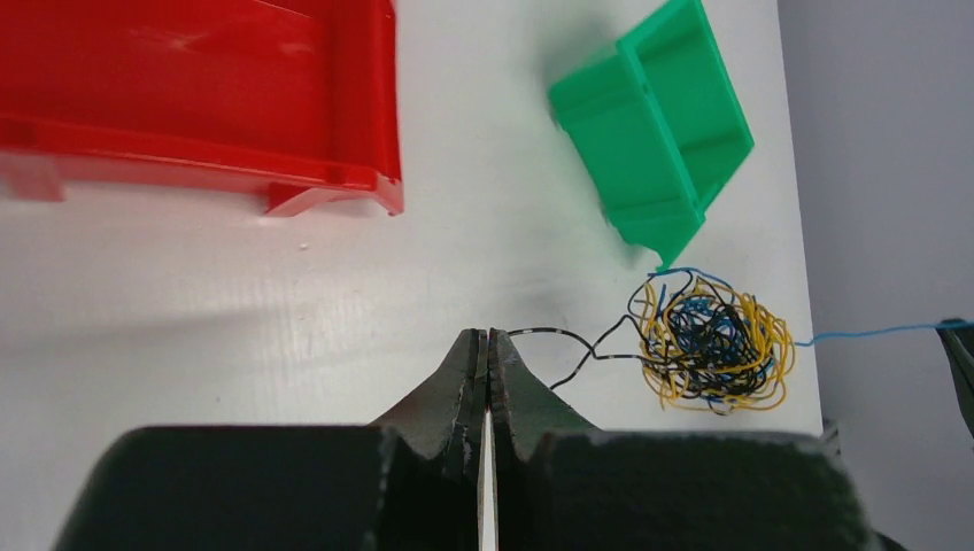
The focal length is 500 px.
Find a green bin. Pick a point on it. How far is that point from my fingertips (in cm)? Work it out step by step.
Where the fingertips would meet: at (488, 343), depth ≈ 14.9 cm
Green bin: at (647, 108), depth ≈ 32.3 cm
Forward = object depth − fingertip depth = 32.3 − 14.9 = 17.4 cm
Right of the fingertips ≈ 10.1 cm
Down from the fingertips ≈ -13.1 cm
Total distance = √(forward² + right² + down²) = √(17.4² + 10.1² + (-13.1)²) = 24.0 cm
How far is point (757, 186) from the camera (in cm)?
59.4
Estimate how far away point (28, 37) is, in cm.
19.3
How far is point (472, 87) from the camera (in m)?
0.332
